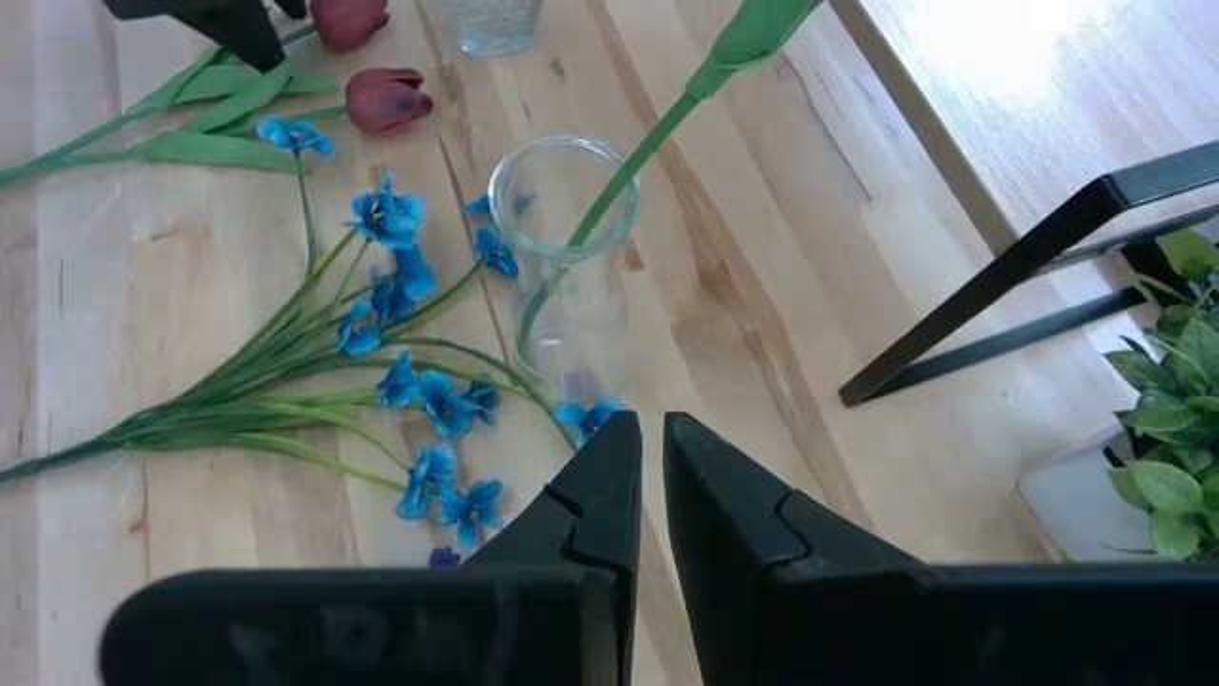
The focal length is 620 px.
Question: How wide is the dark red tulip @ column 387, row 101 where the fingers would close on it, in cm? A rough figure will do.
Answer: roughly 4 cm

Question: Any idea how far the dark red tulip @ column 387, row 101 is from the tall vase @ column 547, row 180, in cm? A rough figure will do.
Answer: About 19 cm.

Question: camera to the blue bloom @ column 467, row 507 distance pls
[cm] A rough figure will do.
Answer: The depth is 27 cm.

Question: Give the depth of the dark red tulip @ column 387, row 101 relative to the camera. [cm] A rough figure will do.
Answer: 34 cm.

